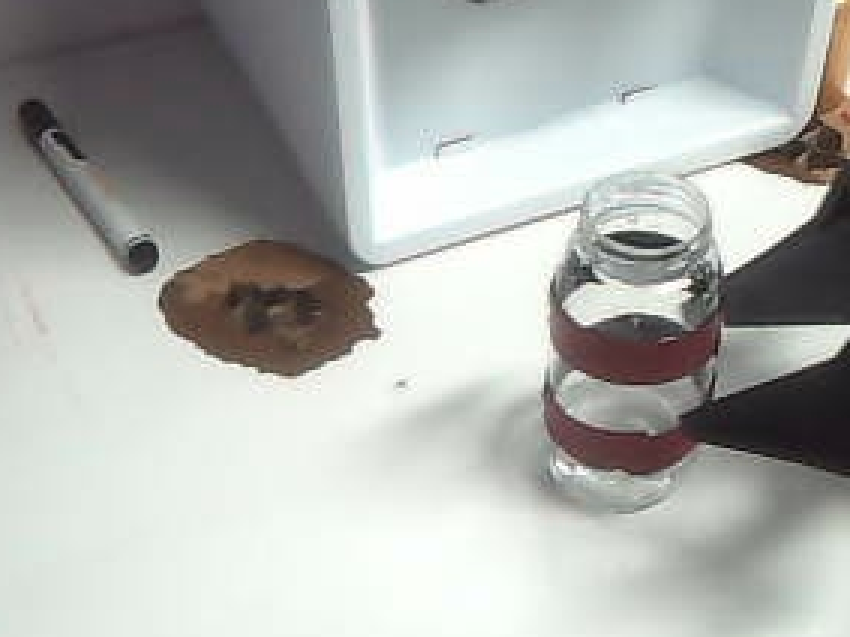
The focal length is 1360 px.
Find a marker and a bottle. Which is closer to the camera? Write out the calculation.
Marker: pixel (91, 193), depth ≈ 67.9 cm
Bottle: pixel (638, 283), depth ≈ 46.3 cm
Compare the depths: 46.3 < 67.9
Answer: bottle
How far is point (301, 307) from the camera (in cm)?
63.3
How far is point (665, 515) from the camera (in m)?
0.545
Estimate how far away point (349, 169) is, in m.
0.606
